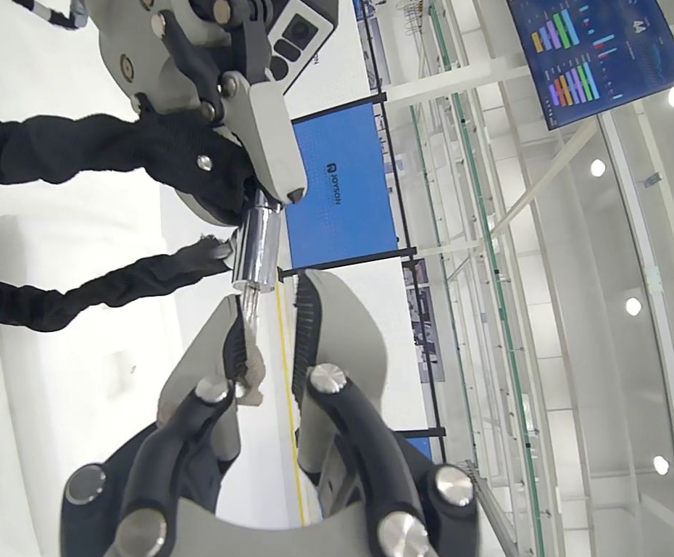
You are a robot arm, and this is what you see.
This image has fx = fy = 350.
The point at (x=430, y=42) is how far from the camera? Approx. 4.73 m
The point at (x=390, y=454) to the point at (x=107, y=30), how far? Approx. 0.21 m
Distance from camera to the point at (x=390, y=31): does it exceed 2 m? Yes
